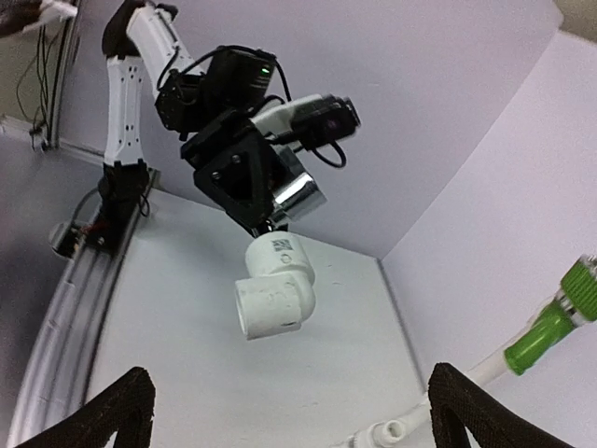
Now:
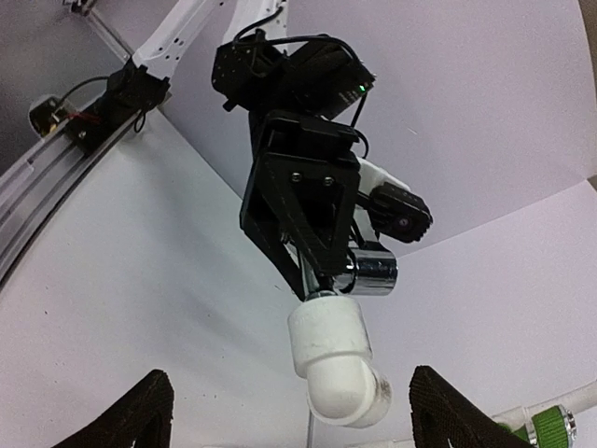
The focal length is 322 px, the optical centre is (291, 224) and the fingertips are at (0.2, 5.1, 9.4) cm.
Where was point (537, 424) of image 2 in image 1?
[566, 286]
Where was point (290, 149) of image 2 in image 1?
[206, 160]
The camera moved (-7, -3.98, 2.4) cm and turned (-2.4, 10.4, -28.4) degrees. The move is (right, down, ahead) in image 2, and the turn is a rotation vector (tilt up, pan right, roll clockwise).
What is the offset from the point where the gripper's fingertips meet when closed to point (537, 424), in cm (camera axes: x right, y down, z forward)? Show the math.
Same point in image 1: (566, 286)
Lens distortion: too large to triangulate
Estimated depth ≈ 15.1 cm
Right of the camera ≈ 17.6 cm
Down from the camera ≈ 14.2 cm
From the fingertips = (right, down, depth) - fingertips = (17.6, 14.2, 15.1) - (0.2, 5.1, 9.4) = (17.4, 9.1, 5.7) cm
Between the fingers? no
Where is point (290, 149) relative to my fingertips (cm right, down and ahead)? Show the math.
Same point in image 1: (206, 160)
Lens distortion: small
Without the rotation = (206, 160) rotated by (2.4, -10.4, 28.4) degrees = (189, 92)
Parallax in x = 189 - 290 = -101 px
Pixels from centre = 189 - 291 = -102 px
Depth = (focal length * move right - pixels from centre * move ahead) / parallax = (322 * (-7) - (-102) * 2.4) / (-101) = (-2254 - (-244.8)) / (-101) = -2009.2 / (-101) = 19.9 cm
Right of the camera = (x - centre x) * depth / focal length = (290 - 291) * 19.9 / 322 = -0.1 cm
Down from the camera = (y - centre y) * depth / focal length = (149 - 224) * 19.9 / 322 = -4.6 cm
From the fingertips = (right, down, depth) - fingertips = (-0.1, -4.6, 19.9) - (0.2, 5.1, 9.4) = (-0.3, -9.7, 10.5) cm
Between the fingers? no
